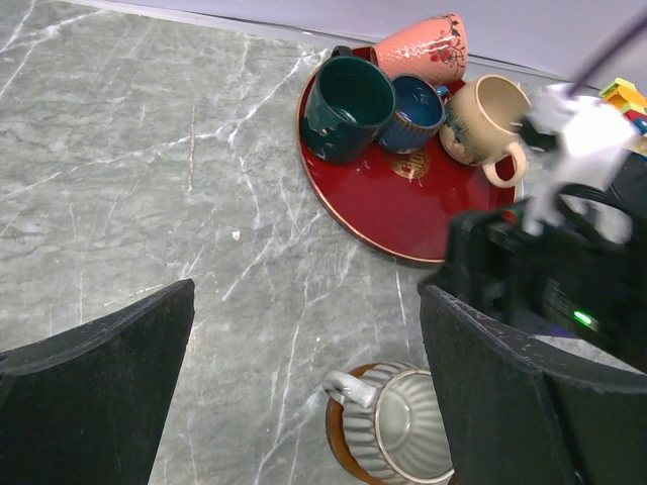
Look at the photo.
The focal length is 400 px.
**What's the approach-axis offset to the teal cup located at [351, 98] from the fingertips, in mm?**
339 millimetres

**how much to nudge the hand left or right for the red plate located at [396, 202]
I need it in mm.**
92 millimetres to the right

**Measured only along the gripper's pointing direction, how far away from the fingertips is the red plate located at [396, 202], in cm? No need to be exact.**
26 centimetres

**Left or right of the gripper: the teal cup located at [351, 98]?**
Right

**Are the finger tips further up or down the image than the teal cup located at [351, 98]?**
Down

